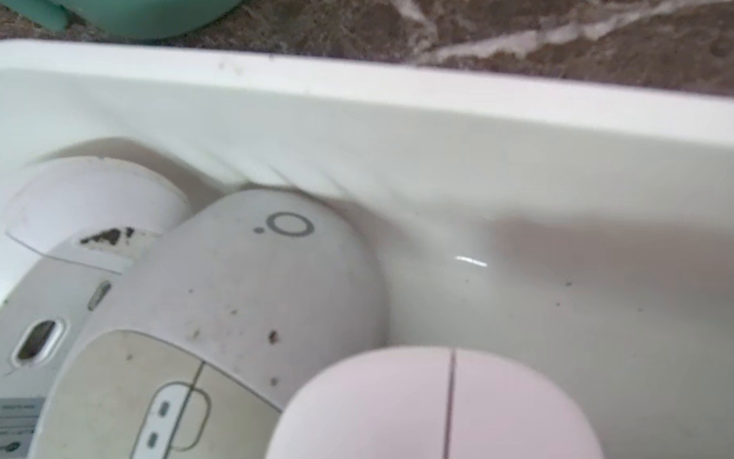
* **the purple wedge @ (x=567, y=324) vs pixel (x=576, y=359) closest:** Not in the image
* **pixel of the storage box:** (x=484, y=100)
* **farther from viewpoint the beige mouse @ (x=184, y=427) vs pixel (x=30, y=402):** Pixel (x=30, y=402)
